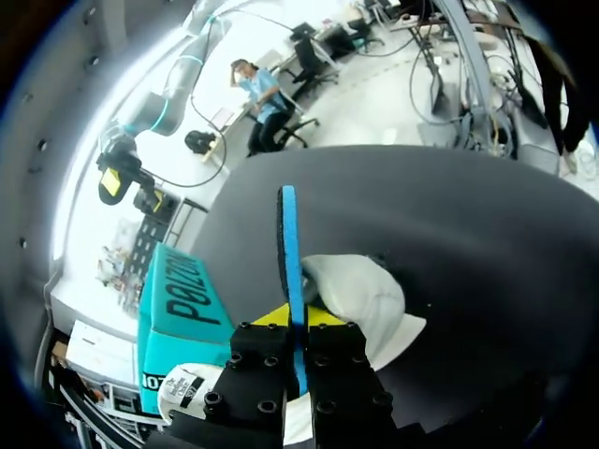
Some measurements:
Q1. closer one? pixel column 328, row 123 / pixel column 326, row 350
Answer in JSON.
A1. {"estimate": "pixel column 326, row 350"}

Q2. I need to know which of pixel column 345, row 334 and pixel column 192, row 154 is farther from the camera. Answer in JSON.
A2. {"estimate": "pixel column 192, row 154"}

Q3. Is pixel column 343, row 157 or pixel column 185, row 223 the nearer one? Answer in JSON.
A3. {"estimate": "pixel column 343, row 157"}

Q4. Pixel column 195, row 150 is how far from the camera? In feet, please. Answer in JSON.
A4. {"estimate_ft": 7.6}

